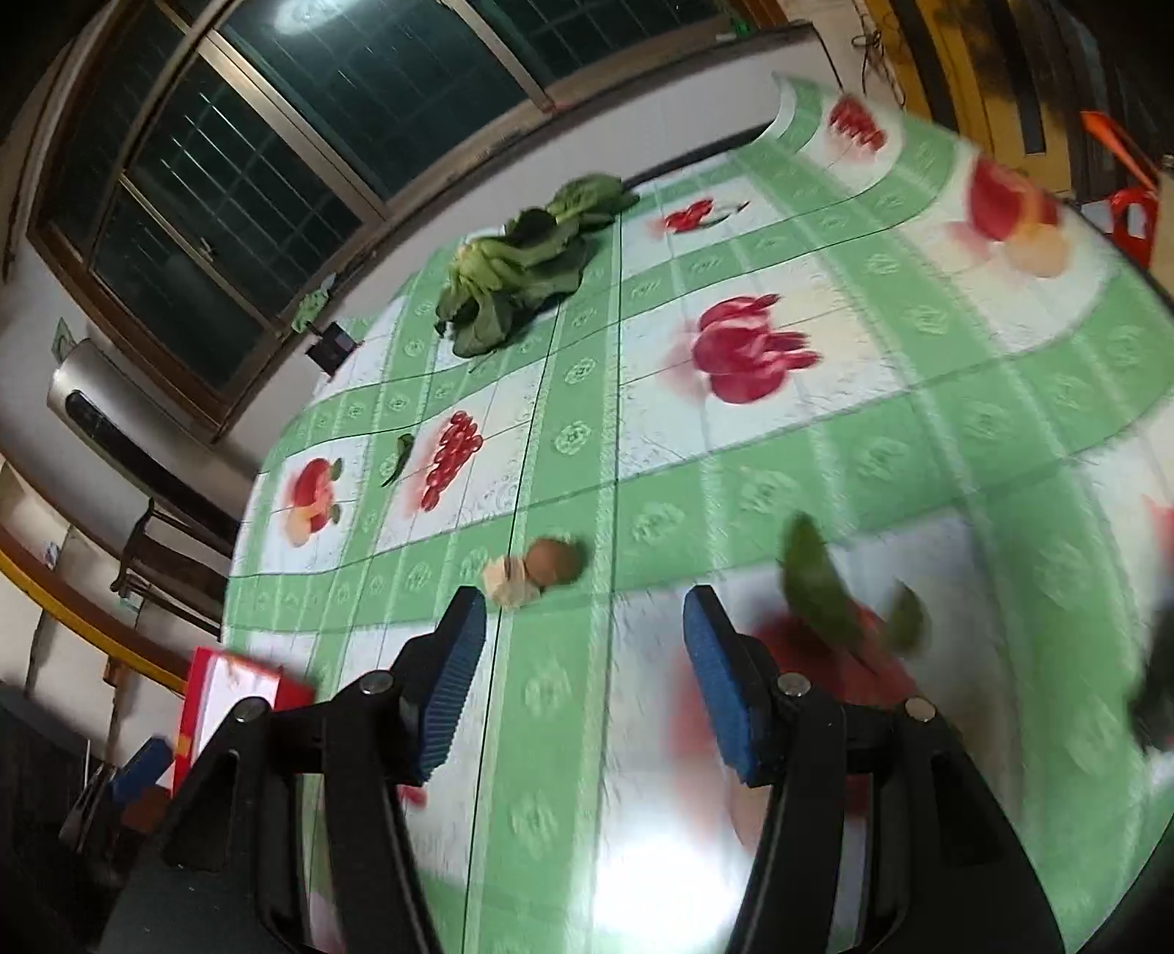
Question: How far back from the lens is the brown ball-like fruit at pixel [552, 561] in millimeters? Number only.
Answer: 181

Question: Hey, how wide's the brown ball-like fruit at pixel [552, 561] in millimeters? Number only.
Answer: 23

